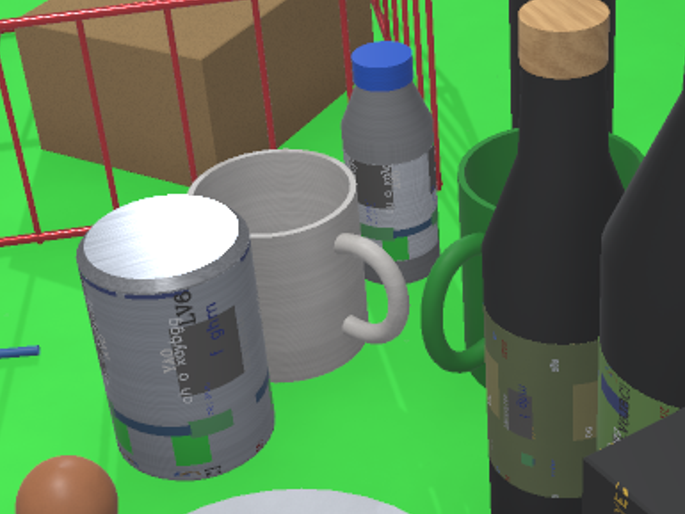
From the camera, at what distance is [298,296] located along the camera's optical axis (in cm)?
68.0

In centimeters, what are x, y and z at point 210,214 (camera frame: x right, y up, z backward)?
(-5.7, 1.8, -63.1)

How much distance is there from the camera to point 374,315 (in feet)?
2.450

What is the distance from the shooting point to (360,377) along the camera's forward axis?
0.705m

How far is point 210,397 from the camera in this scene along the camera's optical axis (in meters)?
0.626

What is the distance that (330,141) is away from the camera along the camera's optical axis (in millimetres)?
904

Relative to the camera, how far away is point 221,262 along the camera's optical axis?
1.974 feet

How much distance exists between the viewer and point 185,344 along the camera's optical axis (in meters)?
0.607

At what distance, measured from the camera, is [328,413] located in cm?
68.5

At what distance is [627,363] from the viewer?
445 mm

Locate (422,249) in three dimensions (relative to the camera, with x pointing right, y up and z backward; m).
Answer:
(0.042, 0.004, -0.761)
